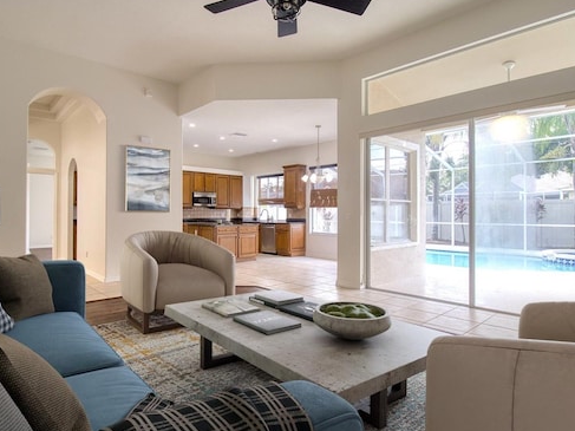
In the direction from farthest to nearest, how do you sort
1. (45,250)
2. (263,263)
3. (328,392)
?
(45,250) → (263,263) → (328,392)

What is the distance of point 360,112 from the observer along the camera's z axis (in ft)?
15.8

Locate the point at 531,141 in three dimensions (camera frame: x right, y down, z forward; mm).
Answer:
(2412, -736, 3657)

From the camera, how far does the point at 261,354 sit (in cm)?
149

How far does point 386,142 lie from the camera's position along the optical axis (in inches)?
195

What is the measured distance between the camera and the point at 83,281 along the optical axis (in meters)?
2.19

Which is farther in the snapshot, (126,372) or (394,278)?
(394,278)

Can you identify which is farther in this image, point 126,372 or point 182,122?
point 182,122

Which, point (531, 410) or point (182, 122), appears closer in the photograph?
point (531, 410)

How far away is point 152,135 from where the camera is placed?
5.46 metres

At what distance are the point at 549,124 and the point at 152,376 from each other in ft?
13.2

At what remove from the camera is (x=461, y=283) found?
517cm

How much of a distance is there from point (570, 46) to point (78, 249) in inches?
283

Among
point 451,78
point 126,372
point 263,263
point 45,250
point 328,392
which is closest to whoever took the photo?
point 328,392

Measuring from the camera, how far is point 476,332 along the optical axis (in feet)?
10.3

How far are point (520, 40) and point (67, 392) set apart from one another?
4.51 meters

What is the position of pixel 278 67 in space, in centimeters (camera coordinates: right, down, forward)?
(-14, -203, 495)

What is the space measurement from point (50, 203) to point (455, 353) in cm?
1308

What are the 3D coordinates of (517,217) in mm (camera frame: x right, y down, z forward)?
(2329, 24, 3742)

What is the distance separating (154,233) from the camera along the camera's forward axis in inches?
139

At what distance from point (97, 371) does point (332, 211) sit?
7.30 metres

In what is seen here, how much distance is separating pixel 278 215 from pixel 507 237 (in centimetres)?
655

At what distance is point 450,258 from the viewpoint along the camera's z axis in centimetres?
686
